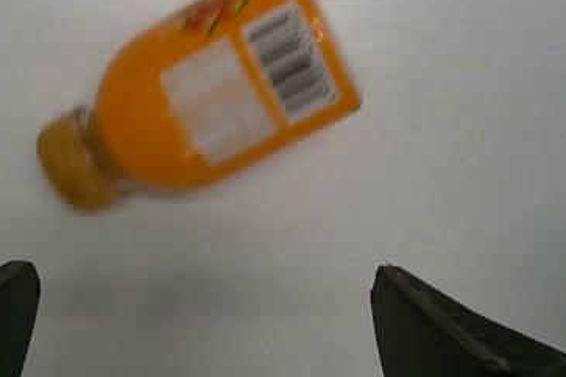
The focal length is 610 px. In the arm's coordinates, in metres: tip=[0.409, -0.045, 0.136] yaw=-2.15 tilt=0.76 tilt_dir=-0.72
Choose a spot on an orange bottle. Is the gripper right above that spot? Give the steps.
Orange bottle: pixel (237, 75)
Going straight down, the gripper lands at: (177, 211)
Gap right in the image: about 0.018 m
Gap up in the image: about 0.053 m
Image right, in the arm's axes = (cos(yaw), sin(yaw)) = (cos(-2.15), sin(-2.15)) = (-0.547, -0.837)
Image up, in the arm's axes = (-sin(yaw), cos(yaw)) = (0.837, -0.547)
Move = gap right * image right + gap up * image up = 0.018 * (-0.547, -0.837) + 0.053 * (0.837, -0.547) = (0.035, -0.044) m
Goal = tip + move = (0.409, -0.045) + (0.035, -0.044) = (0.444, -0.089) m
Distance to move = sqrt(0.035^2 + (-0.044)^2) = 0.056 m
Lined up (within 0.02 m)? 0.056 >= 0.02, so no
